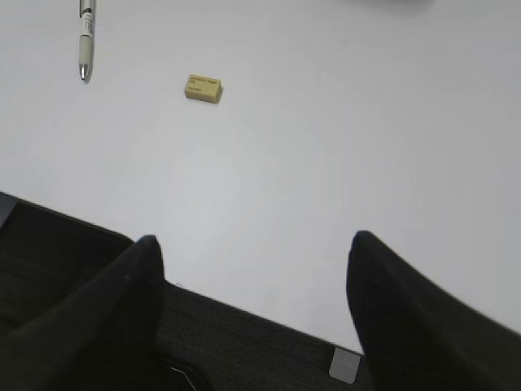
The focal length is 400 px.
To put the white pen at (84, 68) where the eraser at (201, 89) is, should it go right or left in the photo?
right
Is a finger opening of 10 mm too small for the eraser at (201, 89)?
yes
